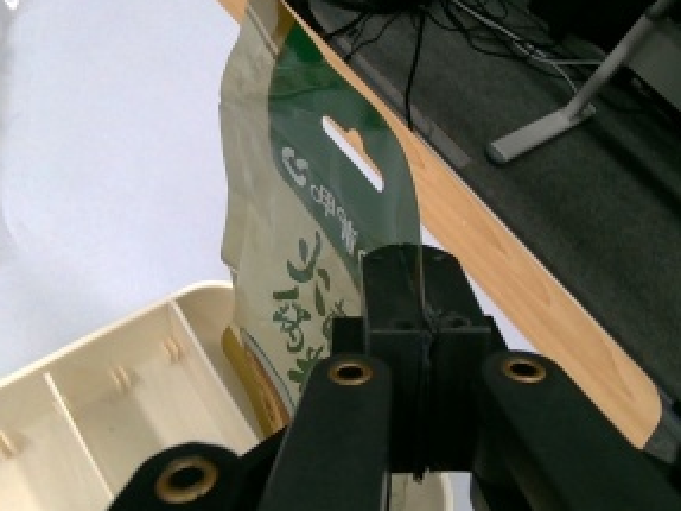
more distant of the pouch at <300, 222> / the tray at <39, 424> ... tray
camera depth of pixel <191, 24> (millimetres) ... 395
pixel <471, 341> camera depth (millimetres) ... 80
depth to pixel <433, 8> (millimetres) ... 1736
